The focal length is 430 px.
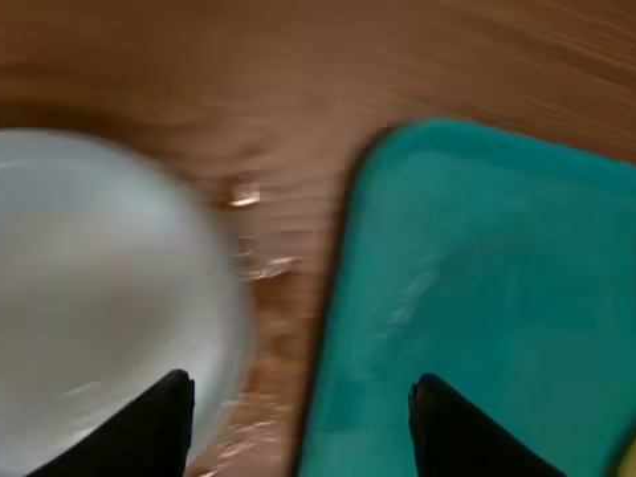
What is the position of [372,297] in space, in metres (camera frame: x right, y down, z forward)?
(0.032, 0.034, 0.252)

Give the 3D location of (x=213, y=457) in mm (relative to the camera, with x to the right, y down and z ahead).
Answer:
(-59, 124, 240)

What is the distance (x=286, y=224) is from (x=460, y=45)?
0.144 meters

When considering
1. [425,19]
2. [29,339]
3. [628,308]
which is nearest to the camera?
[29,339]

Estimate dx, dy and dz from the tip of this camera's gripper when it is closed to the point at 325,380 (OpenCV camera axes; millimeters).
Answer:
(8, 49, 155)

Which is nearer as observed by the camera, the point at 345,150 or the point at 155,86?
the point at 155,86

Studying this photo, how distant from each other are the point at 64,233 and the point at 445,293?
0.700 ft

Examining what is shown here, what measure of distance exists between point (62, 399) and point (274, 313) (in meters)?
0.116

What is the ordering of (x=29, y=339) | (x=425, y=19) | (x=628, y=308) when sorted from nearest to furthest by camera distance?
(x=29, y=339) < (x=425, y=19) < (x=628, y=308)

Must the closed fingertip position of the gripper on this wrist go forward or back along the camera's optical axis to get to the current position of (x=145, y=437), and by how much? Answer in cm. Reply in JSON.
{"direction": "back", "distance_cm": 2.9}

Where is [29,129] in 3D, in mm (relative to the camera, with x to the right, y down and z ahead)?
(-134, -51, 194)

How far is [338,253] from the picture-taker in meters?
0.245

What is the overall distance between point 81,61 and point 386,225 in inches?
6.91

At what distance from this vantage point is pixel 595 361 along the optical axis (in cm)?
30.7

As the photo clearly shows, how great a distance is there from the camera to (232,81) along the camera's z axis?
0.712ft

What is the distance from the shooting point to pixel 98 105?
201 mm

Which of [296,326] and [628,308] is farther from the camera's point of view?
[628,308]

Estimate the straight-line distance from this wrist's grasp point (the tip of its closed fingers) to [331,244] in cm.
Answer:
15.2

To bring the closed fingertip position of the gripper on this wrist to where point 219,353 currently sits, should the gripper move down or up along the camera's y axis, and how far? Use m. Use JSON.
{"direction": "down", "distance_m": 0.028}

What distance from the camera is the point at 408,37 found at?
0.788 ft

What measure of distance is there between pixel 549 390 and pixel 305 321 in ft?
0.603

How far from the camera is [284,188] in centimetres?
23.1

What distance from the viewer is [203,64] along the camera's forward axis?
212 mm

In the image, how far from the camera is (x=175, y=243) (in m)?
0.219

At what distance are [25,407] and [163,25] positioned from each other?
7.90 inches

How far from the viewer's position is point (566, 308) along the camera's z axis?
293mm

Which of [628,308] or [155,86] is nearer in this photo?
[155,86]
